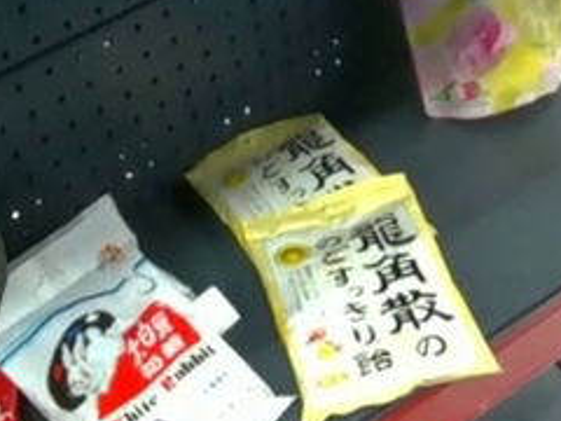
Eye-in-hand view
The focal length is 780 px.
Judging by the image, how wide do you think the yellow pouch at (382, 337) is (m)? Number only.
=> 0.124
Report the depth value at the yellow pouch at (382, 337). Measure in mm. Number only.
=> 514
